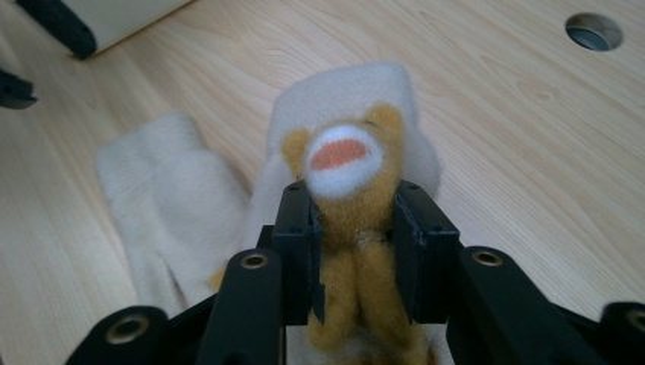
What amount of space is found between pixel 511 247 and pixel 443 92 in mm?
135

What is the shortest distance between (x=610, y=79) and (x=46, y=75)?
0.496 meters

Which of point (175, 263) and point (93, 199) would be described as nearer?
point (175, 263)

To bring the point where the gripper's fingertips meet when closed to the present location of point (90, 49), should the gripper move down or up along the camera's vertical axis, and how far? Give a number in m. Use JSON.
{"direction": "up", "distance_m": 0.089}

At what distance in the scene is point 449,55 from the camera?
29.5 cm

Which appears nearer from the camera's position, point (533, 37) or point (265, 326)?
point (265, 326)

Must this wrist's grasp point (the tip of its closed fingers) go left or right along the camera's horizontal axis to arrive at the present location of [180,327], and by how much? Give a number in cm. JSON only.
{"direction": "left", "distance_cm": 3.5}

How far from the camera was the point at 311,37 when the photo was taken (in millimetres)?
309

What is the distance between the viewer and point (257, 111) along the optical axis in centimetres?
27.5

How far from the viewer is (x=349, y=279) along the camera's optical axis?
0.084m

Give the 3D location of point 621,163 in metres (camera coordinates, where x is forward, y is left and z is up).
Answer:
(0.247, -0.225, 0.014)

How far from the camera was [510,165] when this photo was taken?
249mm

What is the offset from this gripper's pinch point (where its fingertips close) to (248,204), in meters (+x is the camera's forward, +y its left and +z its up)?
(0.109, 0.058, -0.008)

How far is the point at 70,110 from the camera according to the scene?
28.2cm

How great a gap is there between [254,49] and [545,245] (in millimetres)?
283

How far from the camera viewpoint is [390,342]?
3.20 inches

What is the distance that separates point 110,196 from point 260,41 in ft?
0.609

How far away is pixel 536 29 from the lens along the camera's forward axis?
0.304 m

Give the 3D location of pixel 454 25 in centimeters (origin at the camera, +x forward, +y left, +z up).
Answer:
(30.9, -12.4, 14.8)

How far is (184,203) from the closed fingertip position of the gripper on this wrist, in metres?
0.140

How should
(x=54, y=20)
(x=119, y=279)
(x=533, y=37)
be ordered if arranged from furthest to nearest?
(x=533, y=37) → (x=119, y=279) → (x=54, y=20)

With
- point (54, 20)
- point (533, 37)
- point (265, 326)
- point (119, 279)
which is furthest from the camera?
point (533, 37)

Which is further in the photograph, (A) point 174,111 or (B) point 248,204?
(A) point 174,111

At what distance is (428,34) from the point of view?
30.6 centimetres

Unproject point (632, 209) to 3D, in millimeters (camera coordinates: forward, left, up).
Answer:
(232, -219, -19)

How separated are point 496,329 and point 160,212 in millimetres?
219

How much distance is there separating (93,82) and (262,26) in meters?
0.161
